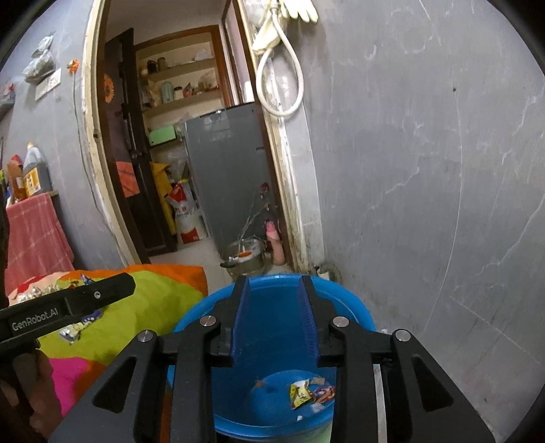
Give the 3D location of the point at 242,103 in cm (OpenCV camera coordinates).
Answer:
(-15.2, -68.1, 100.7)

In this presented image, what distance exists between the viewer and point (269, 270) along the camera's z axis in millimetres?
1077

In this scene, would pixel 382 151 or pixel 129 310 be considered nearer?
pixel 129 310

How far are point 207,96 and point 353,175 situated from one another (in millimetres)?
1773

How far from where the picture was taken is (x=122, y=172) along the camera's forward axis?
121.3 centimetres

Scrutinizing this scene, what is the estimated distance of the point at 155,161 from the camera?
5.194 ft

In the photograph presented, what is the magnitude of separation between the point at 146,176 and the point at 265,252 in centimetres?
104.9

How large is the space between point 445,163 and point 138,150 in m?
1.674

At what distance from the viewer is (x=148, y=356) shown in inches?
2.14

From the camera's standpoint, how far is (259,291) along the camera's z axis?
347mm

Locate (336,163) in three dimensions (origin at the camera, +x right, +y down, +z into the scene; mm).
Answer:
(225, -218, 663)

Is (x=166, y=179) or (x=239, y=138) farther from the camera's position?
(x=166, y=179)

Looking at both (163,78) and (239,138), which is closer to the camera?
(239,138)

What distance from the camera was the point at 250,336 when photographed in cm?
36.3

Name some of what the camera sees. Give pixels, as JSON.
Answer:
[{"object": "pink towel", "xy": [34, 232]}, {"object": "white cable", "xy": [279, 68]}]

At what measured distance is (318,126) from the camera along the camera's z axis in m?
0.680

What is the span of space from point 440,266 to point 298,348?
371 millimetres

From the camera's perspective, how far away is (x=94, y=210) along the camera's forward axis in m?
0.591
